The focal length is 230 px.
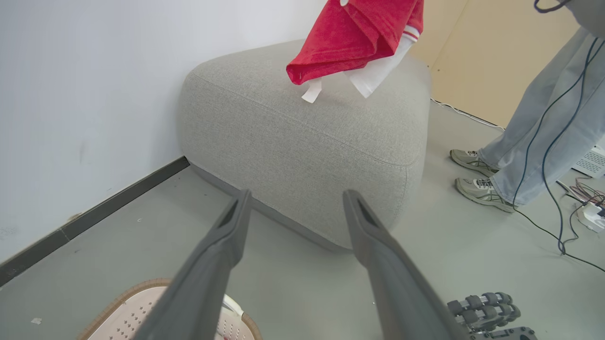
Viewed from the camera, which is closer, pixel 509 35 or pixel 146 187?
pixel 146 187

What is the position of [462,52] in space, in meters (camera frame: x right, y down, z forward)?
(1.089, -0.747, 1.526)

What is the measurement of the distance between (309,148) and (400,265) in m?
0.356

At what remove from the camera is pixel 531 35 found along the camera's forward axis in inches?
52.21

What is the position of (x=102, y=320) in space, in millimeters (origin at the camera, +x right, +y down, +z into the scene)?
(-251, 201, 279)

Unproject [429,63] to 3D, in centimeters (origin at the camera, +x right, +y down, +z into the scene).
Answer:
(92.3, -71.2, 164.8)

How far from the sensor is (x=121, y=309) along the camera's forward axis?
0.301 meters

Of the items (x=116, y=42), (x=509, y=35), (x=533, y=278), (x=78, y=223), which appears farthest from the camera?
(x=509, y=35)

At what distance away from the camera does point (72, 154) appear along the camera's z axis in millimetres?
415

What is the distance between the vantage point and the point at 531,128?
0.850 m

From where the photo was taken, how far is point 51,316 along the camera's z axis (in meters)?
0.368

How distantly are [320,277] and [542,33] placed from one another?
190.7 cm

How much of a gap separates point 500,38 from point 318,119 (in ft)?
5.652

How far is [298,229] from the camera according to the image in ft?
1.865

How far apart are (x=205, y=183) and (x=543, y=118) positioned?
46.30 inches

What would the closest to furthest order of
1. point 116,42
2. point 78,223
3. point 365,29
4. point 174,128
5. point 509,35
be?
1. point 365,29
2. point 116,42
3. point 78,223
4. point 174,128
5. point 509,35

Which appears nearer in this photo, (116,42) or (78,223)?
(116,42)

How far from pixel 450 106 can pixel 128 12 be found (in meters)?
1.949

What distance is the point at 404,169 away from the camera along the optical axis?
401mm

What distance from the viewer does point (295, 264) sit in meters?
0.555

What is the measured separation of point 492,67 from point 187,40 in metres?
1.845

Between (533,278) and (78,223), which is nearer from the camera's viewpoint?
(78,223)

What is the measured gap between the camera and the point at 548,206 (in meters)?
1.014
